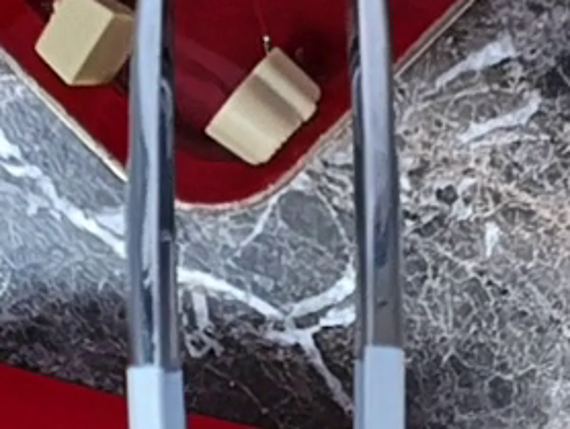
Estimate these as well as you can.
Guess how far pixel (429, 74) is from the lens. In centimeters, please.
17.6
Find the depth of pixel (509, 70). In centimeters, please.
17.3
If you measured from the camera, would pixel (322, 204) or pixel (286, 70) be closer?
pixel (286, 70)
In this picture, how far from the camera is pixel (519, 399)? In centimeters, please.
19.7
How far is pixel (39, 261) from where the picture was taken? In centimeters, please.
19.9
Distance of pixel (478, 87) from the lens? In centimeters, please.
17.5
Say how far pixel (519, 399) is from pixel (509, 70). In centimeters, please.
9.6
